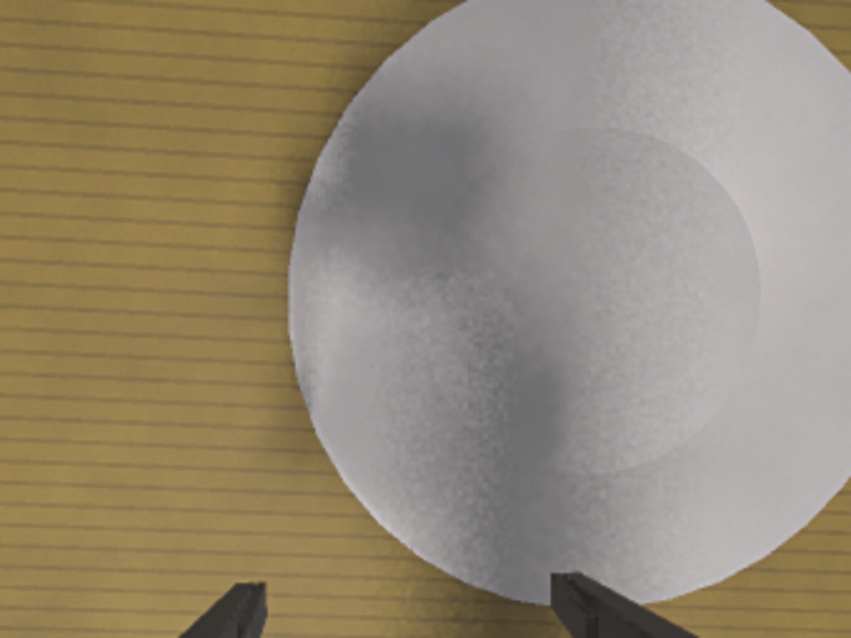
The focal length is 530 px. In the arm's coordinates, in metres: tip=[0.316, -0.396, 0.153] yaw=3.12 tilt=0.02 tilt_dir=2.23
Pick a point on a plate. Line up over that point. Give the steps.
Plate: at (604, 283)
Going straight down, the gripper lands at: (389, 507)
Error right in the image ~ 0.084 m
Error up in the image ~ 0.081 m
Image right, in the arm's axes = (cos(yaw), sin(yaw)) = (cos(3.12), sin(3.12)) = (-1.000, 0.022)
Image up, in the arm's axes = (-sin(yaw), cos(yaw)) = (-0.022, -1.000)
Move = error right * image right + error up * image up = 0.084 * (-1.000, 0.022) + 0.081 * (-0.022, -1.000) = (-0.086, -0.079) m
Goal = tip + move = (0.316, -0.396) + (-0.086, -0.079) = (0.230, -0.475) m
Distance to move = sqrt((-0.086)**2 + (-0.079)**2) = 0.117 m
Lined up before moving (within 0.02 m)? 0.117 >= 0.02, so no
